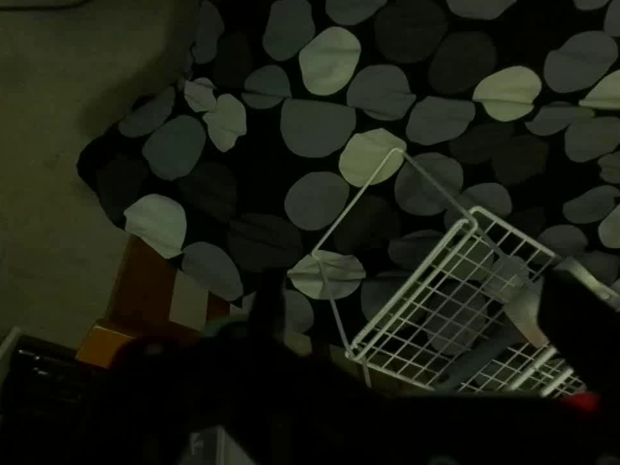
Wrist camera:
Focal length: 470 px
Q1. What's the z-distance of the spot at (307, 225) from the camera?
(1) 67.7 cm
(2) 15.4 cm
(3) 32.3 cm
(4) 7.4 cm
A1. 1

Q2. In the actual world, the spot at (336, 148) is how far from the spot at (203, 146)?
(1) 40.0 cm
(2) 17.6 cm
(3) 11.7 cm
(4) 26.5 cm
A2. 2

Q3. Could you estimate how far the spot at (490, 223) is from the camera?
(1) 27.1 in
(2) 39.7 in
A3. 1

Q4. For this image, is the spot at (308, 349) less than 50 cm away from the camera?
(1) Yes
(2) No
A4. 2

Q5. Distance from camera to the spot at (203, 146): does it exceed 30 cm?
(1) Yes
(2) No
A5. 1

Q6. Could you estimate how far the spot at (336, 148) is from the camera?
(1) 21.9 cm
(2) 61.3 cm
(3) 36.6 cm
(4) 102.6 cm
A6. 2

